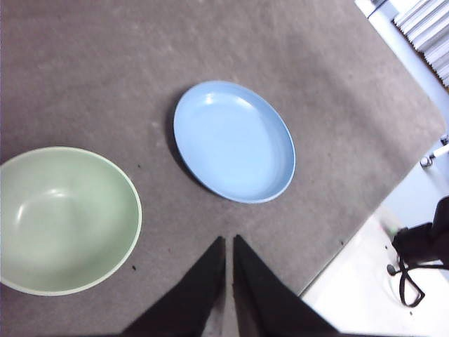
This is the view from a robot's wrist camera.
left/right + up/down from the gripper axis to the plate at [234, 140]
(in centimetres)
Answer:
0.7 centimetres to the right; 5.8 centimetres down
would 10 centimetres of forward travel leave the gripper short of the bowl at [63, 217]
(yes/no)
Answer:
Yes
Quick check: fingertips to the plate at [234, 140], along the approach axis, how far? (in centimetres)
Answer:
Around 36.5 centimetres
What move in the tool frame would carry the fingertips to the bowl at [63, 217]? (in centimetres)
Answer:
17.7 centimetres to the left; 9.6 centimetres down; 19.4 centimetres forward
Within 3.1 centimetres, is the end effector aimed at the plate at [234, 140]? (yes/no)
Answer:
No
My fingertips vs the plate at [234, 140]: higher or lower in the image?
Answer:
Lower
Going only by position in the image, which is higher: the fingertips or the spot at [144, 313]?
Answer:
The fingertips
